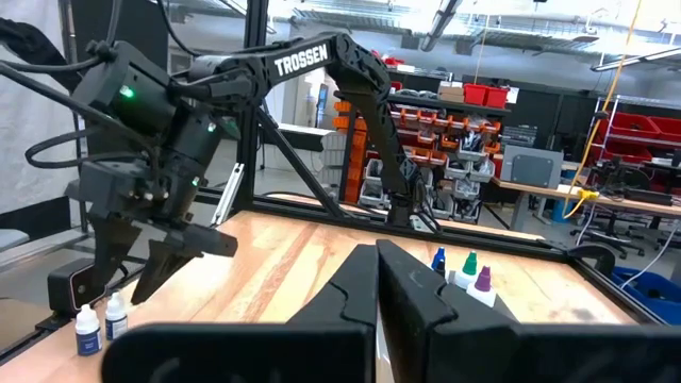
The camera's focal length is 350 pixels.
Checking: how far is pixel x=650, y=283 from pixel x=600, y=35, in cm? 327.1
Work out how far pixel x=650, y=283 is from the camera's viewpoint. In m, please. 2.326
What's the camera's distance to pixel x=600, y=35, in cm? 412.0
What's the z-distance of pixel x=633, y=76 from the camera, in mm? 4171
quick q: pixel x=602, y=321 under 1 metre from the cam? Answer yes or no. yes
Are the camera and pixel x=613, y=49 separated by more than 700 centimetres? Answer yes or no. no
